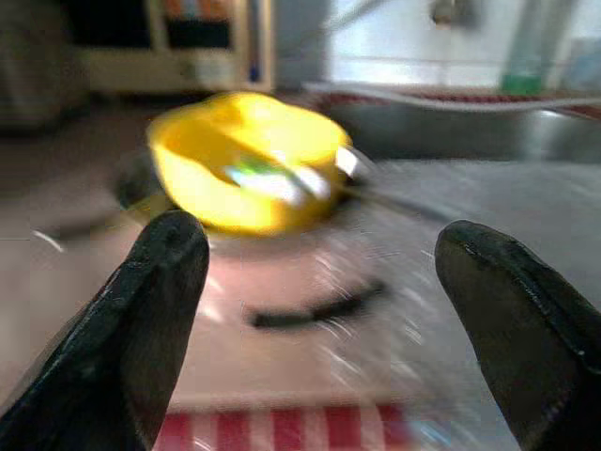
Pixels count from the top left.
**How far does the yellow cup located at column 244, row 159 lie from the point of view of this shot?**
About 0.263 m

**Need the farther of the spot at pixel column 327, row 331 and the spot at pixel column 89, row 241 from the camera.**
The spot at pixel column 89, row 241

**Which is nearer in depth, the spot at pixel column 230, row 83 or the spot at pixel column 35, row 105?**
The spot at pixel column 35, row 105

